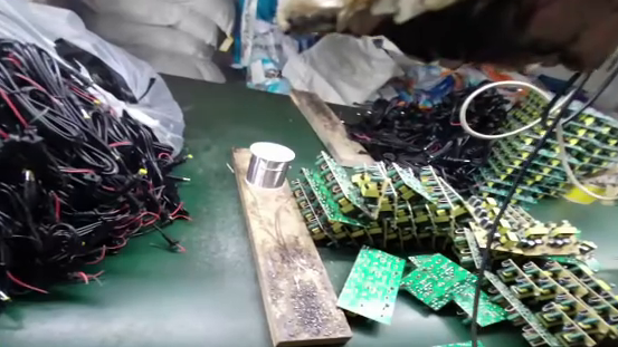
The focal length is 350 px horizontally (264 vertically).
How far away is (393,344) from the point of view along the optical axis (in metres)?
0.35

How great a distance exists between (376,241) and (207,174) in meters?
0.31

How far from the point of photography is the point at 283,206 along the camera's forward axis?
520 millimetres

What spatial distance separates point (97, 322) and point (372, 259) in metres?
0.33

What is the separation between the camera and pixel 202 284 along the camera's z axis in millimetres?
360

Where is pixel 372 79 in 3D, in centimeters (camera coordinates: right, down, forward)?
(39.7, -72.9, 259.5)

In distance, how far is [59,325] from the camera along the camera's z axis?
0.27 meters

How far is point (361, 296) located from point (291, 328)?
105mm

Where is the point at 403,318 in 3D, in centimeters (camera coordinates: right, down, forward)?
(12.0, 23.1, 39.0)

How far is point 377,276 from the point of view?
412 mm

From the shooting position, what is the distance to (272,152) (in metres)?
0.55

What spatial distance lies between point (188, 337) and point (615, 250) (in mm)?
936

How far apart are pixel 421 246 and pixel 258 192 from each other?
0.27 m

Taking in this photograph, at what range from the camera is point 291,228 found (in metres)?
0.47

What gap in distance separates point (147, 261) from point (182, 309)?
9.3cm

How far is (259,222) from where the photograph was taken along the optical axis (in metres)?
0.47

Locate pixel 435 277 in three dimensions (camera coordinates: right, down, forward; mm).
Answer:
(160, 167, 415)

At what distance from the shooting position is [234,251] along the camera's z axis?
42.4cm
